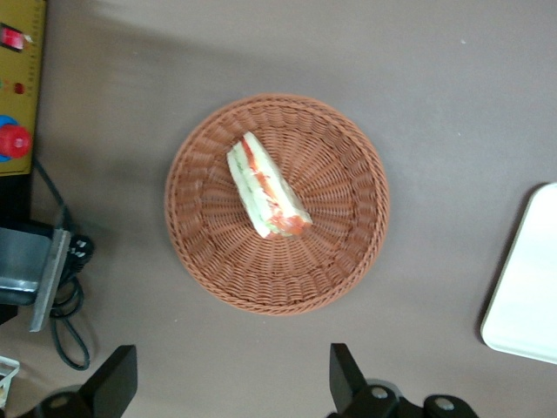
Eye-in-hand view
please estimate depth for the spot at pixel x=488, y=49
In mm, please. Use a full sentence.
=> The estimated depth of the spot at pixel x=488, y=49 from the camera is 453 millimeters.
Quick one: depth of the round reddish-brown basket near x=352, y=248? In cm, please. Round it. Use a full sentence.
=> The round reddish-brown basket near x=352, y=248 lies at roughly 48 centimeters from the camera.
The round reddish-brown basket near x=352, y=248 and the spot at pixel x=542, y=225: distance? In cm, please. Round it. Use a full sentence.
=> In the real scene, the round reddish-brown basket near x=352, y=248 and the spot at pixel x=542, y=225 are separated by 28 centimeters, point to point.
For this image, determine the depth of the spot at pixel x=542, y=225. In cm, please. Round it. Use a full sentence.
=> The depth of the spot at pixel x=542, y=225 is 48 centimeters.
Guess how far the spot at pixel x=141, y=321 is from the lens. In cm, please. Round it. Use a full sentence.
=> The depth of the spot at pixel x=141, y=321 is 54 centimeters.
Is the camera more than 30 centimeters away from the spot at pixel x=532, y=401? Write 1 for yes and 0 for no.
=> 1
